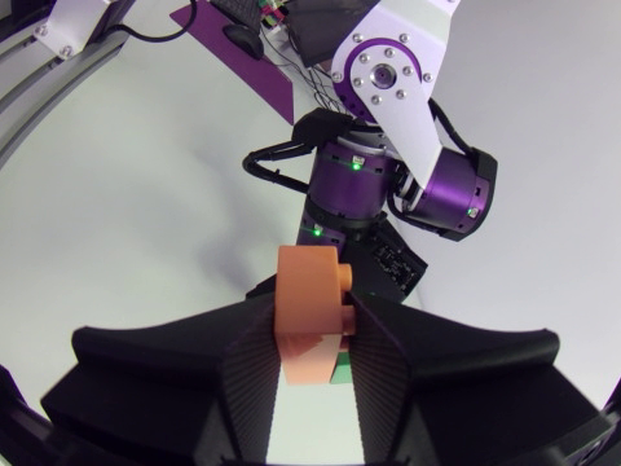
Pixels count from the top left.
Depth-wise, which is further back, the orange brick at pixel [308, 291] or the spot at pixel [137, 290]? the spot at pixel [137, 290]
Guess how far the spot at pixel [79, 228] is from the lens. 0.165 m
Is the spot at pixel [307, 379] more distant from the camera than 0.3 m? no
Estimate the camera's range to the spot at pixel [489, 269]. 0.689 m
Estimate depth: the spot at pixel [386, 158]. 0.172 m
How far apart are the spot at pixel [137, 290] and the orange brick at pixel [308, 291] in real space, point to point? 0.152 m
